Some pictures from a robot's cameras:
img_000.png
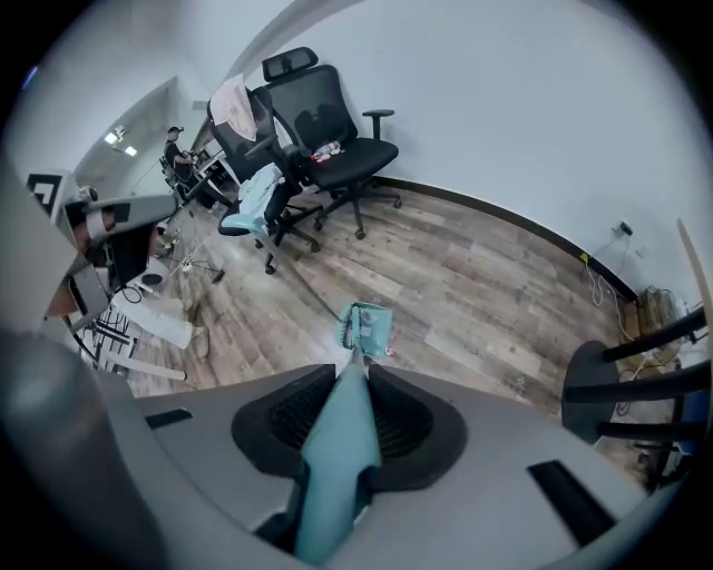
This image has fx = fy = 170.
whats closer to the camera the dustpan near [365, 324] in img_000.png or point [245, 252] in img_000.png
dustpan near [365, 324] in img_000.png
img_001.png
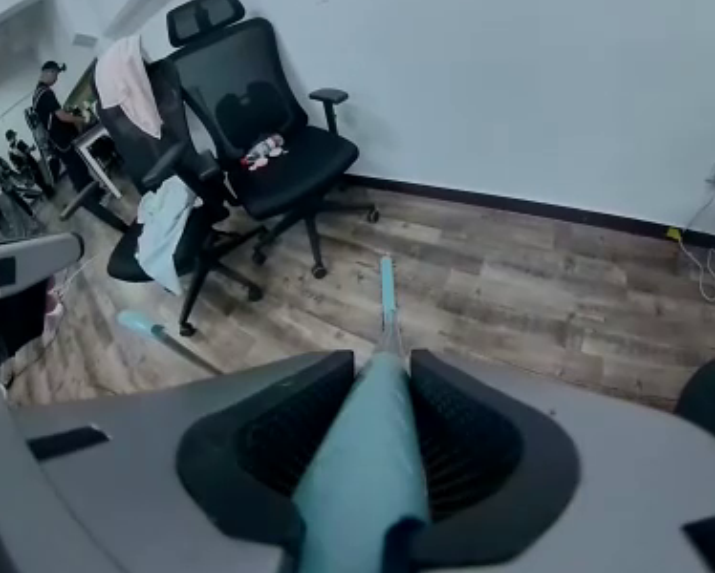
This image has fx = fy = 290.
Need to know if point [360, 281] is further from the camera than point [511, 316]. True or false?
True
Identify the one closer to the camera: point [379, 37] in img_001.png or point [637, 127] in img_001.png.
point [637, 127] in img_001.png
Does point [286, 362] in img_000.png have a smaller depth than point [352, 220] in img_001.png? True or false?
True
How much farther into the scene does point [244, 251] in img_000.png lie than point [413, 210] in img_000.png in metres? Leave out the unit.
0.315
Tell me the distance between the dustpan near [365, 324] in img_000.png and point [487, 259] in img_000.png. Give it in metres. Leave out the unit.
0.782
